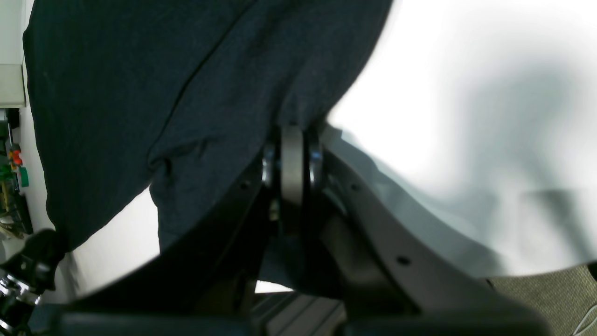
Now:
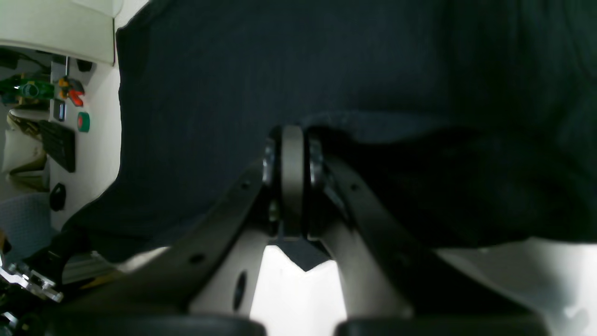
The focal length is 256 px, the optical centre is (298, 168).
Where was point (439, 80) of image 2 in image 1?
out of view
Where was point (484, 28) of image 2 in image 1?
out of view
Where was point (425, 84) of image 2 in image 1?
out of view
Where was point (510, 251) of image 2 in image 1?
out of view
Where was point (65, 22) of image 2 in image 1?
out of view
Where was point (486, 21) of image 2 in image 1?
out of view
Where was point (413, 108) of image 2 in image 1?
out of view
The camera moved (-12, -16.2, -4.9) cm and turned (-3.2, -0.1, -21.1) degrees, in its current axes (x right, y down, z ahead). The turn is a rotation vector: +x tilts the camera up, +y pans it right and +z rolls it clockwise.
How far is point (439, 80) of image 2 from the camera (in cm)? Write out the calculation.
In image 1: out of view, so can't triangulate
Depth ≈ 16.3 cm
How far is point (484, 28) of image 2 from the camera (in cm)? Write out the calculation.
In image 1: out of view, so can't triangulate
Depth ≈ 14.8 cm
